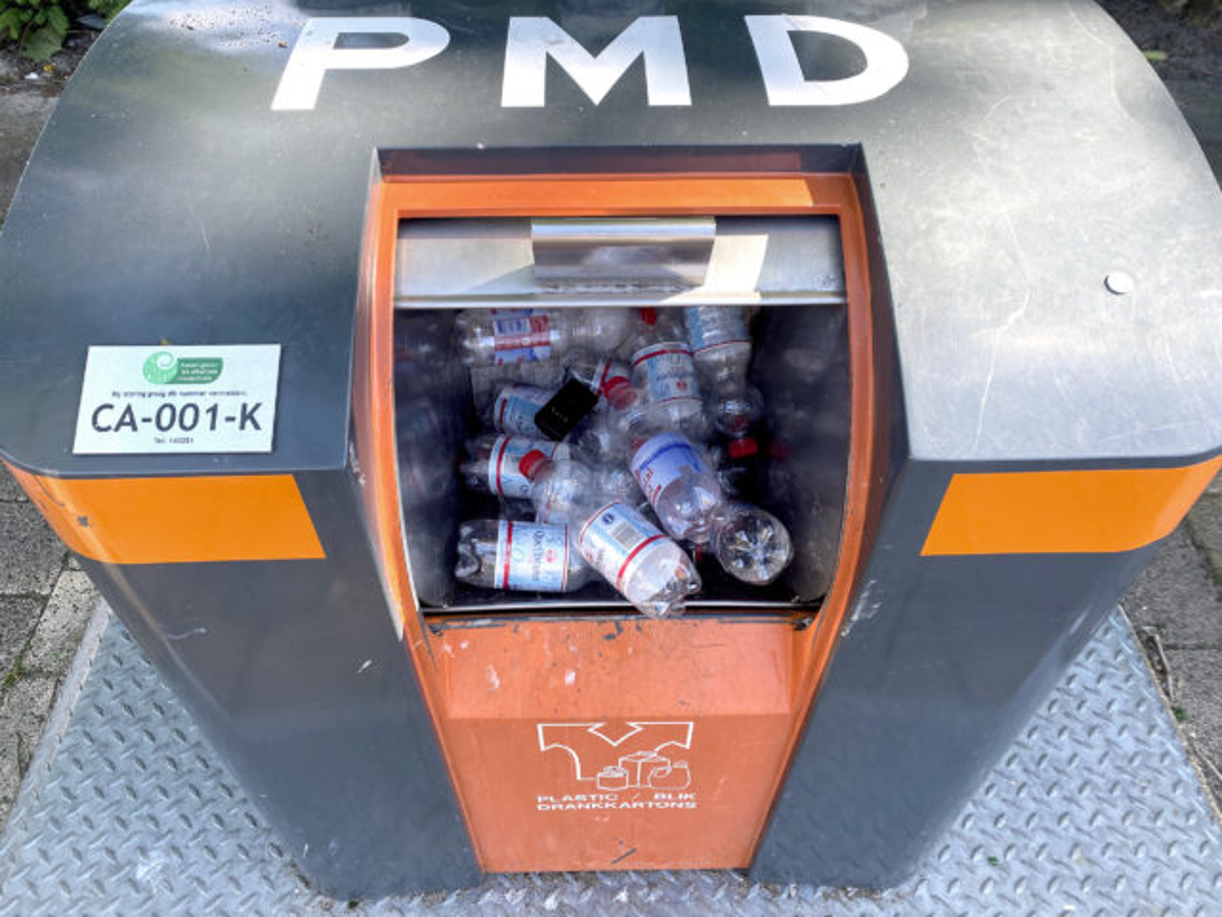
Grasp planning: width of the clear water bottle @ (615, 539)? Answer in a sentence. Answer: The real width of the clear water bottle @ (615, 539) is roughly 0.076 m.
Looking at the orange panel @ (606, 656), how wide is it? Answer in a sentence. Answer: Width-wise, the orange panel @ (606, 656) comes in at 0.467 m.
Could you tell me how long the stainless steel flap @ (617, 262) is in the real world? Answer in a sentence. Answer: At its longest, the stainless steel flap @ (617, 262) measures roughly 0.401 m.
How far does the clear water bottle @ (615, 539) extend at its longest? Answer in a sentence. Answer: Lengthwise, the clear water bottle @ (615, 539) comes in at around 0.233 m.
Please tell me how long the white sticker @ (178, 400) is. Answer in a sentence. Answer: Measured along its longest side, the white sticker @ (178, 400) is about 0.160 m.
